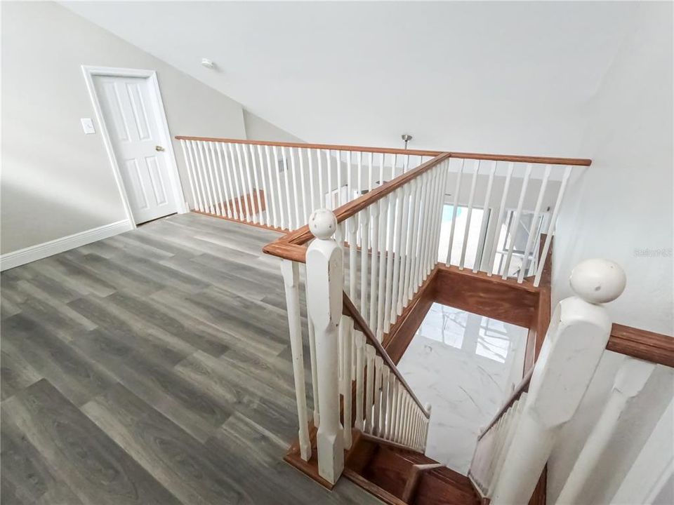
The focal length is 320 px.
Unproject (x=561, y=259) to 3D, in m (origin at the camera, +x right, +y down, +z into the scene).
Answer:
(1.67, 0.05, 2.38)

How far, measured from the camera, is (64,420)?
4.98 feet

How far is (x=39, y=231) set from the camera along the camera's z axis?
10.1ft

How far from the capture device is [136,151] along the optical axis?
12.4ft

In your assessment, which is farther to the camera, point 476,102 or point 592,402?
point 476,102

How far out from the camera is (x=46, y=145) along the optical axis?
9.86 ft

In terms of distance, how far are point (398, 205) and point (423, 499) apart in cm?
165

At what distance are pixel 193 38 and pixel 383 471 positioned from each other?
4.08 metres

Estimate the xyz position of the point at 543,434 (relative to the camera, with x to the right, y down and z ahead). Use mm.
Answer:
(479, 423, 743)

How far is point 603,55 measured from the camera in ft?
7.55

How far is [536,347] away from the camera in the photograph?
2.15 meters

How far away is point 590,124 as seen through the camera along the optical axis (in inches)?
107

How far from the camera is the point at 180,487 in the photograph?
126 centimetres

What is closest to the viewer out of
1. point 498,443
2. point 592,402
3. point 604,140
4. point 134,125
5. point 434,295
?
point 592,402

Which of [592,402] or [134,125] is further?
[134,125]

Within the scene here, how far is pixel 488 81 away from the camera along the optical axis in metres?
2.90

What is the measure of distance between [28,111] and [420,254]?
3639 millimetres

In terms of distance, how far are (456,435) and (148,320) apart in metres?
3.52

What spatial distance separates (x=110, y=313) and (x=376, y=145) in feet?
13.3

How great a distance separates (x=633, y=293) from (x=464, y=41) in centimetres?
233

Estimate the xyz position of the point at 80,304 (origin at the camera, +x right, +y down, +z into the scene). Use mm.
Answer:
(-1898, 387, 2367)

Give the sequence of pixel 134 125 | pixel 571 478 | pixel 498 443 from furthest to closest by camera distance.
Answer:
1. pixel 134 125
2. pixel 498 443
3. pixel 571 478
